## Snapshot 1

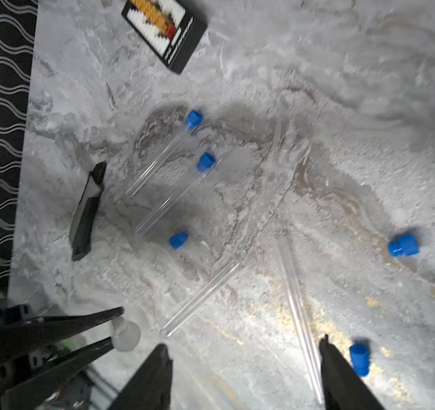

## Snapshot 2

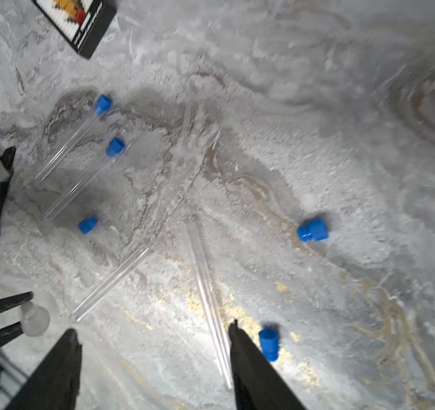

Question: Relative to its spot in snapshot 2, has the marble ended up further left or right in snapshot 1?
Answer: right

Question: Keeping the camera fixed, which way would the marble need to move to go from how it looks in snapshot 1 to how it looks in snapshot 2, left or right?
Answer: left

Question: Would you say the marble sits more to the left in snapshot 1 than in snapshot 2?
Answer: no

